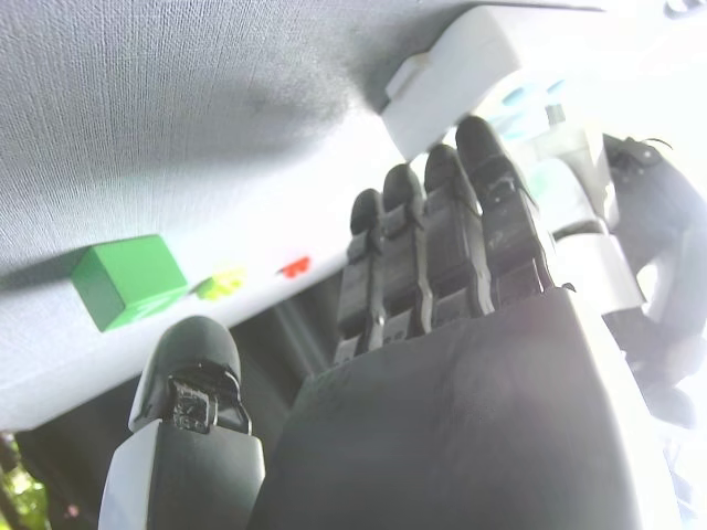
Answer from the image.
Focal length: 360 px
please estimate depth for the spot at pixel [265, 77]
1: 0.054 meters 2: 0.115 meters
2: 0.115 meters
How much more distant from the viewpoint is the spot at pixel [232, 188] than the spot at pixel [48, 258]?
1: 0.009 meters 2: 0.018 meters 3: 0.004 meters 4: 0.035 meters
4: 0.035 meters
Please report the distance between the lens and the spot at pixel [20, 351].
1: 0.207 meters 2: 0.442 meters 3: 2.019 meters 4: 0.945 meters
1: 0.207 meters
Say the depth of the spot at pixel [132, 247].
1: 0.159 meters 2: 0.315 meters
1: 0.159 meters
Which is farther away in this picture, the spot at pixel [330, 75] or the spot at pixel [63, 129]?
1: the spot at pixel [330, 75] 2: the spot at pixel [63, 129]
1: the spot at pixel [330, 75]
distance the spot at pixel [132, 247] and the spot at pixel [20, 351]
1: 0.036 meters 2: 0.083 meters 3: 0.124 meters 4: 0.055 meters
3: 0.124 meters
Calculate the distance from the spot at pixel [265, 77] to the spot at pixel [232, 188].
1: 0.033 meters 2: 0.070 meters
2: 0.070 meters
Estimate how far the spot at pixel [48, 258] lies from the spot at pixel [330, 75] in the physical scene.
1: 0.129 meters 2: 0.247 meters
1: 0.129 meters
